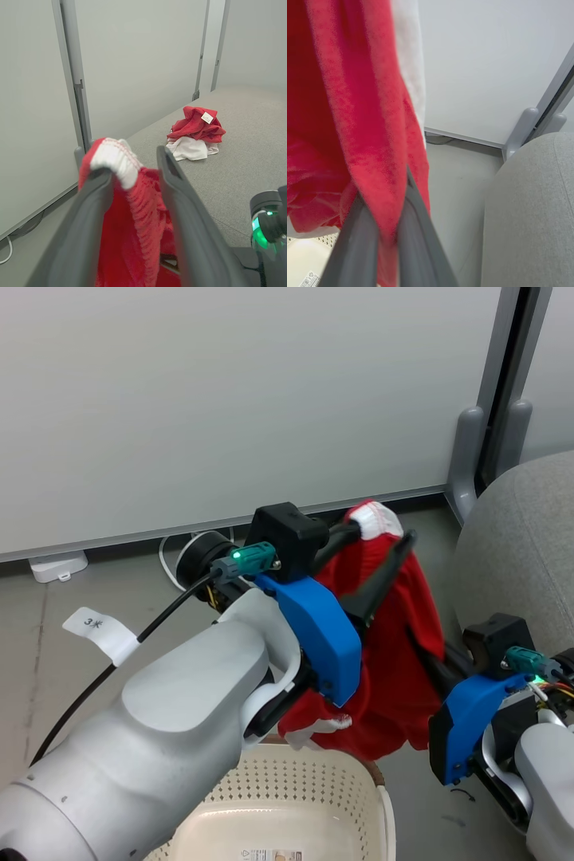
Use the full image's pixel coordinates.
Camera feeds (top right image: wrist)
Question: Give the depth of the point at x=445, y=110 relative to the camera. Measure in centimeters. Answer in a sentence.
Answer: The camera is 72.7 centimetres from the point at x=445, y=110.

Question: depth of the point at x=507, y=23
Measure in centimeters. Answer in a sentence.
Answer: The point at x=507, y=23 sits about 54.2 centimetres away.

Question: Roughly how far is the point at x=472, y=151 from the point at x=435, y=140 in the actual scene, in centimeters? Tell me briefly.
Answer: Somewhere around 14.8 centimetres.

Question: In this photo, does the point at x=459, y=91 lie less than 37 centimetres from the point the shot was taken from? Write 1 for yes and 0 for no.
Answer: 0

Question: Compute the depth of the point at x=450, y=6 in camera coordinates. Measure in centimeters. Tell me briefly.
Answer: About 52.7 centimetres.

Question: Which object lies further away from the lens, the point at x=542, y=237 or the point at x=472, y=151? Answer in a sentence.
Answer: The point at x=472, y=151 is farther.

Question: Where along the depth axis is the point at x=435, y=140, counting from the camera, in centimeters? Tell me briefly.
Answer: About 84.9 centimetres from the camera.

